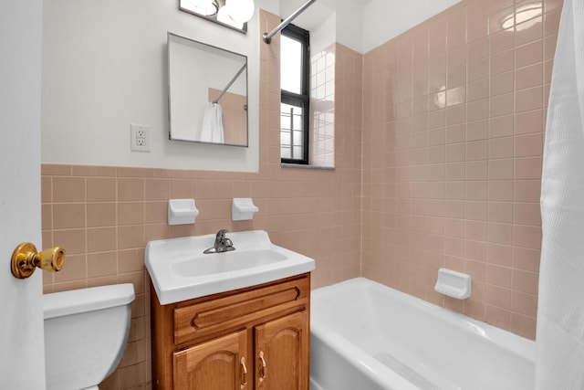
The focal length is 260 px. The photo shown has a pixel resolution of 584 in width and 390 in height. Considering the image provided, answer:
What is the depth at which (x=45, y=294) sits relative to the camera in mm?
1014

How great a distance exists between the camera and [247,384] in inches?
40.1

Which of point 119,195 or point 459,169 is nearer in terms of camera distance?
point 119,195

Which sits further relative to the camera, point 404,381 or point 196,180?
point 196,180

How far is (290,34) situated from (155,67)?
110 cm

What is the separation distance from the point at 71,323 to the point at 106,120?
81 cm

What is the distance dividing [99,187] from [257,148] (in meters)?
0.79

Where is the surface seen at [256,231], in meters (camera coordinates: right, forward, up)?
(-0.21, 1.53, -0.21)

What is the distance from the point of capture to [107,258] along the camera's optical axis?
3.74 feet

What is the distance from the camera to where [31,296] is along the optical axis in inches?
18.1

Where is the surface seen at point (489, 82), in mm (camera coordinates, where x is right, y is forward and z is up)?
(1012, 1335, 575)

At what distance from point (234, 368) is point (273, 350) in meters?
0.17

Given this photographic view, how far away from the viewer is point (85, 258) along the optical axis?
1.10m

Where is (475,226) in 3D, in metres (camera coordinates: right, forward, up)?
(1.00, 1.41, -0.17)

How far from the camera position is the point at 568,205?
715 mm

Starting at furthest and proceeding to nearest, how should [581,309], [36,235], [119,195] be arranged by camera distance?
[119,195] → [581,309] → [36,235]

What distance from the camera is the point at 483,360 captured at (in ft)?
4.26

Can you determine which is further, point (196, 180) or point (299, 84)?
point (299, 84)

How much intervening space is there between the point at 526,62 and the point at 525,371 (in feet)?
4.61

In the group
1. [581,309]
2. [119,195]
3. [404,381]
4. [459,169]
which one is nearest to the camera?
[581,309]

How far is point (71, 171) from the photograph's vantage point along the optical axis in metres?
1.06

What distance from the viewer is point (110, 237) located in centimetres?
114

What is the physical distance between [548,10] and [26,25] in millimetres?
1806
